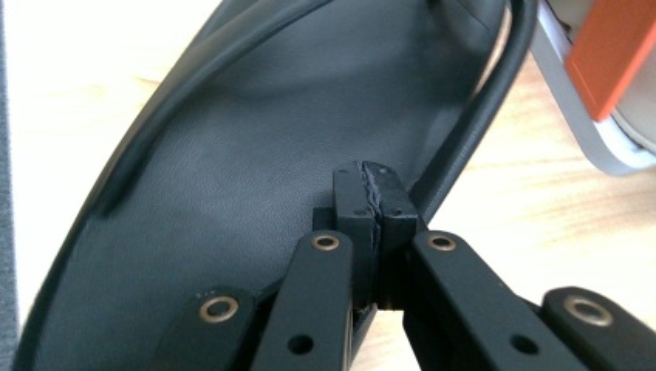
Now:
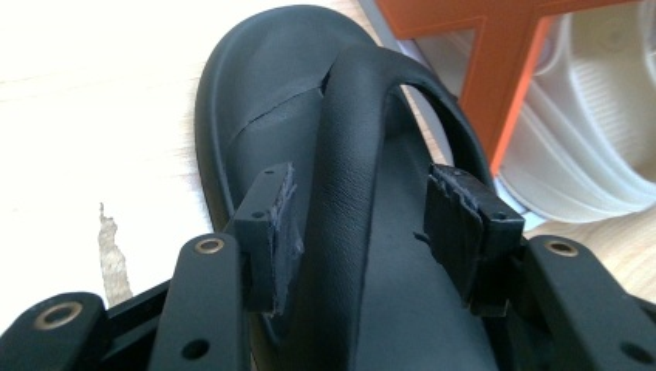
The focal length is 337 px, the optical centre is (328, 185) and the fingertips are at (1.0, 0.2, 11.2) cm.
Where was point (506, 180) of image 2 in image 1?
[621, 115]
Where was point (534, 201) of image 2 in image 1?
[652, 137]
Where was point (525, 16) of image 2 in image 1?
out of view
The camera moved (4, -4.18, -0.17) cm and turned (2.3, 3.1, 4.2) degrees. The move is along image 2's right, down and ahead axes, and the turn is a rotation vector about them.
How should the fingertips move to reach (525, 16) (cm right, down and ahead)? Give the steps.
In image 1: out of view, so can't triangulate
Depth by eye ≈ 14.0 cm
Right of the camera = (x − centre x) × depth / focal length = (525 − 328) × 14.0 / 337 = 8.2 cm
Down from the camera = (y − centre y) × depth / focal length = (16 − 185) × 14.0 / 337 = -7.0 cm
From the fingertips = (right, down, depth) − fingertips = (8.2, -7.0, 14.0) − (1.0, 0.2, 11.2) = (7.2, -7.2, 2.8) cm
Would closing now pinch that exact spot? no
